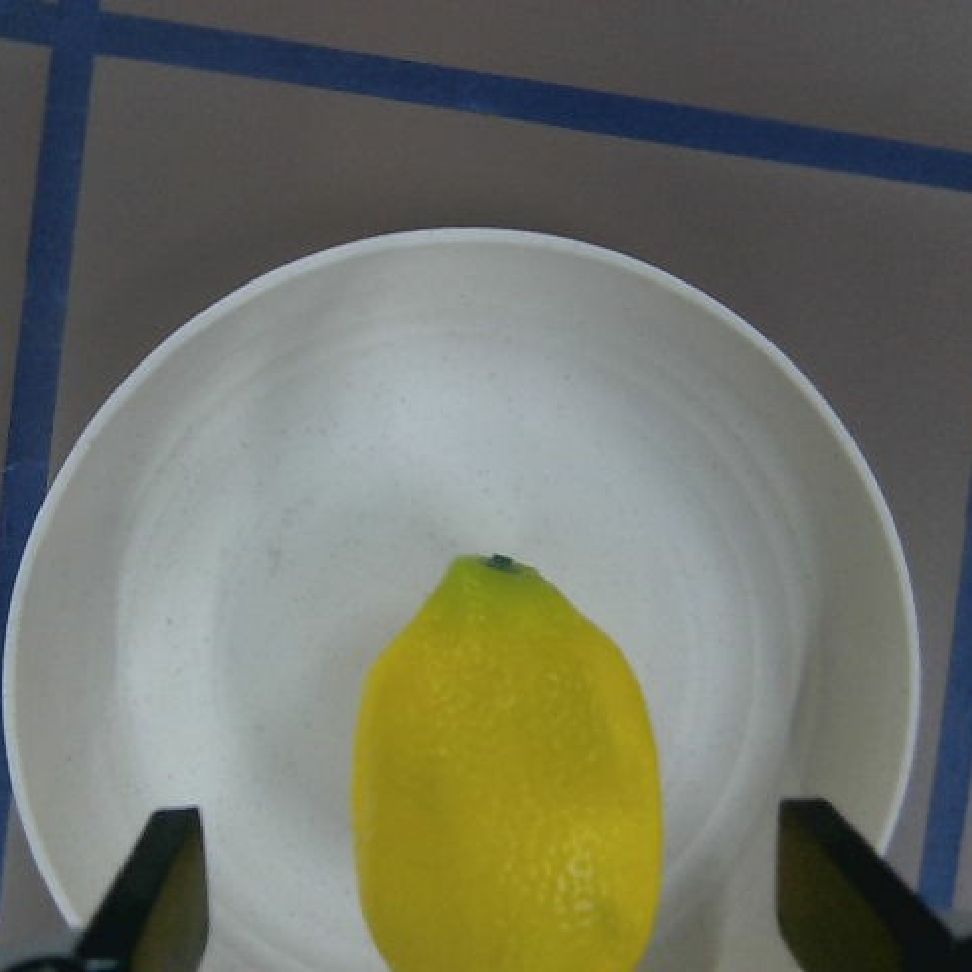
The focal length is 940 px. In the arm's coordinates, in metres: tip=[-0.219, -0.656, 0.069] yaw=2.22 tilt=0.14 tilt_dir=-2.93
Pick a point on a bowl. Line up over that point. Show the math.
Bowl: pixel (403, 403)
Spot straight below the gripper: (483, 823)
Gap right in the picture ≈ -0.009 m
Gap up in the picture ≈ 0.079 m
Picture right, in the arm's axes = (cos(yaw), sin(yaw)) = (cos(2.22), sin(2.22)) = (-0.605, 0.797)
Picture up, in the arm's axes = (-sin(yaw), cos(yaw)) = (-0.797, -0.605)
Move = gap right × picture right + gap up × picture up = -0.009 × (-0.605, 0.797) + 0.079 × (-0.797, -0.605) = (-0.058, -0.055) m
Goal = tip + move = (-0.219, -0.656) + (-0.058, -0.055) = (-0.277, -0.711) m
Distance to move = √((-0.058)² + (-0.055)²) = 0.080 m
Lined up before moving (within 0.02 m)? 0.080 ≥ 0.02, so no
